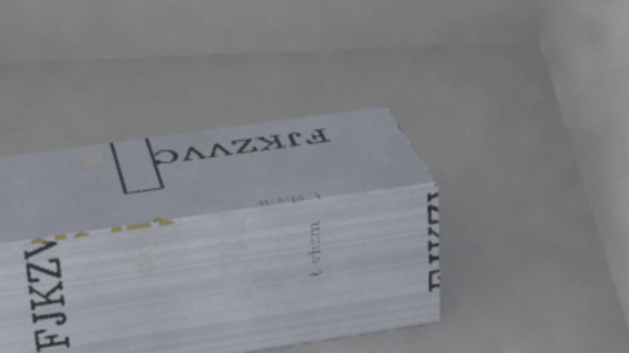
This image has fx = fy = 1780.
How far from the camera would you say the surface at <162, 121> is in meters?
0.54
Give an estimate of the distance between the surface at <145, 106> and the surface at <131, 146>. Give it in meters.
0.12
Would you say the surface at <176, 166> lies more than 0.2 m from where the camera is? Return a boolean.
True
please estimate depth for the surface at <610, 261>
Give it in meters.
0.45
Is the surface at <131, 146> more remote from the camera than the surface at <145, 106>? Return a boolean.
False
